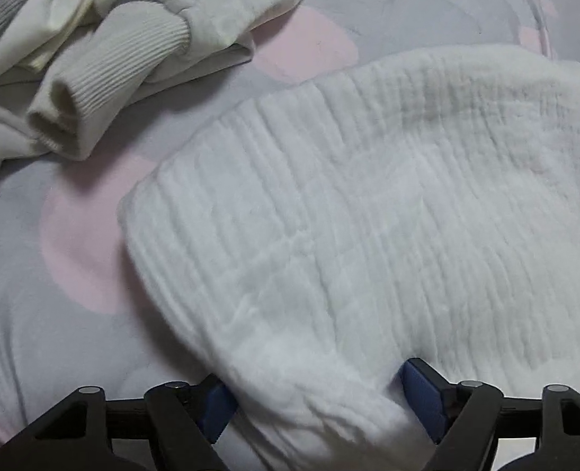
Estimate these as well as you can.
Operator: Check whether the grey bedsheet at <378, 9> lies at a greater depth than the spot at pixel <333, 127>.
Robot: Yes
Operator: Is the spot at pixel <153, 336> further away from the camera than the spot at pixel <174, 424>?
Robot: Yes
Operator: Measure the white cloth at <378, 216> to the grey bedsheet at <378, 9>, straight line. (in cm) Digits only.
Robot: 18
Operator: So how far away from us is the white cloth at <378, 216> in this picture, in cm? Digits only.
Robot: 15
